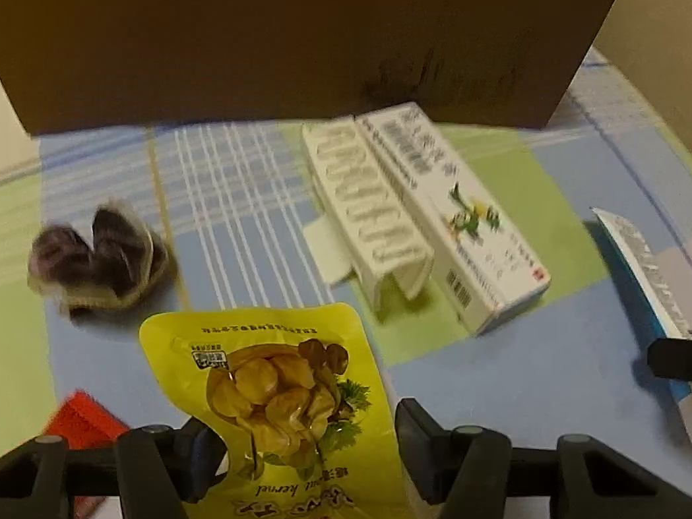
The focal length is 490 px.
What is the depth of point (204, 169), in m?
0.263
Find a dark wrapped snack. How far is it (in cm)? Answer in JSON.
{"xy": [97, 258], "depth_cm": 18.7}
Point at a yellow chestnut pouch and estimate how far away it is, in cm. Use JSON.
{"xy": [289, 390], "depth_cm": 14.3}
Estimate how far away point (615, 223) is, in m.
0.236
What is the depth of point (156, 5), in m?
0.200
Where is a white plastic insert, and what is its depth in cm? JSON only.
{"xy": [368, 212], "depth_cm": 20.2}
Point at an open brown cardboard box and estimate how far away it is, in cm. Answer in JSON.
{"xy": [289, 41], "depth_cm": 22.8}
